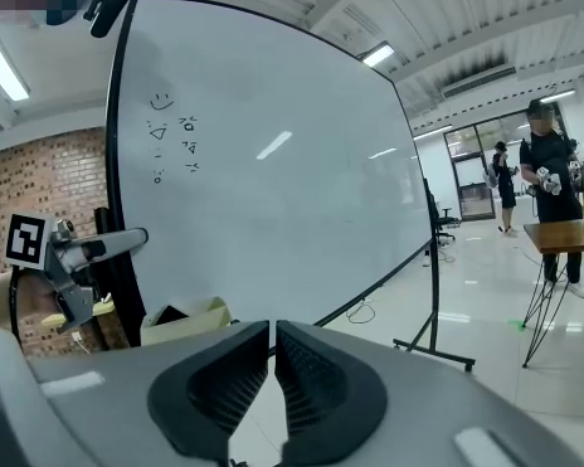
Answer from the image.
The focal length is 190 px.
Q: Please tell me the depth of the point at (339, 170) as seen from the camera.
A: 47.5 centimetres
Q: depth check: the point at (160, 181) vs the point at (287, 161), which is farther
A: the point at (287, 161)
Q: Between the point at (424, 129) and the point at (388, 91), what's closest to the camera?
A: the point at (388, 91)
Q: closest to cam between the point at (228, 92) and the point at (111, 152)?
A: the point at (111, 152)
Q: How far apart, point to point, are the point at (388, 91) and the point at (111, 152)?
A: 99.5 centimetres
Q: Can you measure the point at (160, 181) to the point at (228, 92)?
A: 23.1 centimetres
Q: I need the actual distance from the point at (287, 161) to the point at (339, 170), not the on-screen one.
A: 15.7 centimetres
